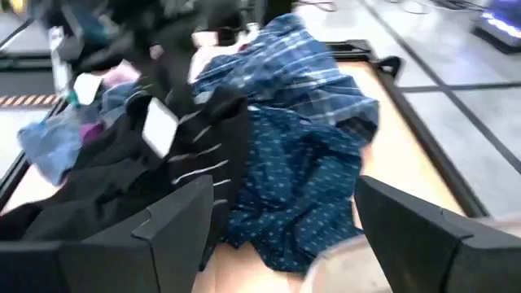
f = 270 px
During a left-to-right gripper sweep in the camera's view, is the white tag located at (161,122) reached before or after the gripper's present spot?
Before.
Should a centred tool travel away from or towards the right side of the frame to grab the white tag located at (161,122)?
Away from.
